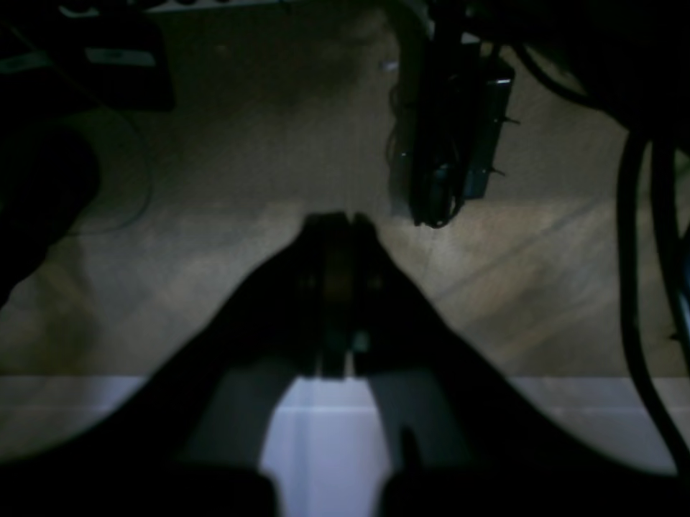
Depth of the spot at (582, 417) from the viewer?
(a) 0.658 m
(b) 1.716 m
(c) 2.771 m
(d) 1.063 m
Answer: d
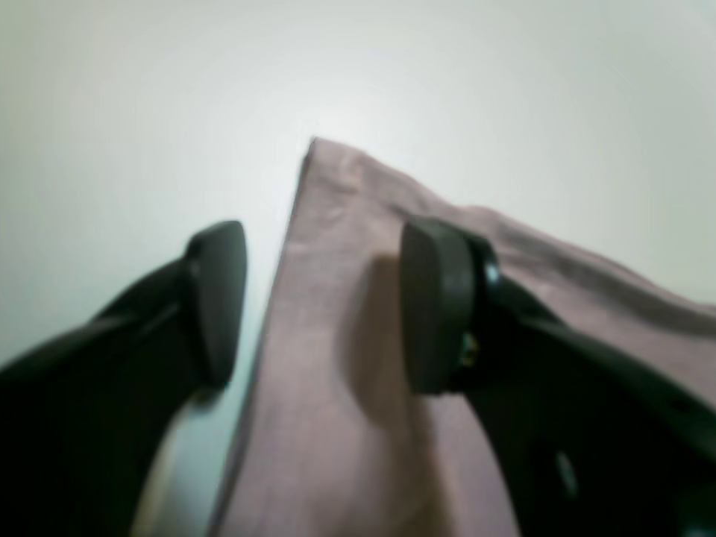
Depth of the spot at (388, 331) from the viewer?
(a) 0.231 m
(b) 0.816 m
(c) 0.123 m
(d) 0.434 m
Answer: c
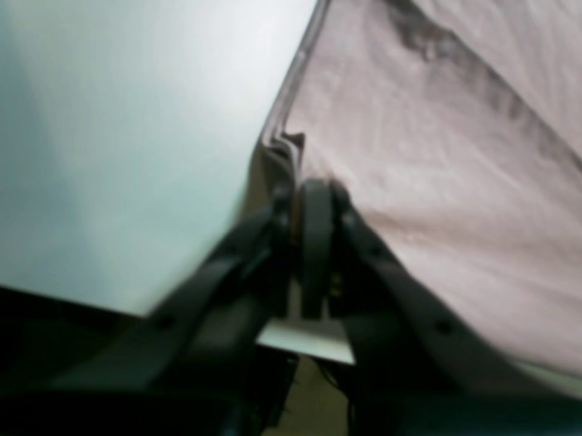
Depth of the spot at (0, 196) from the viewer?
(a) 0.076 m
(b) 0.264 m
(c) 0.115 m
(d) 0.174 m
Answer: c
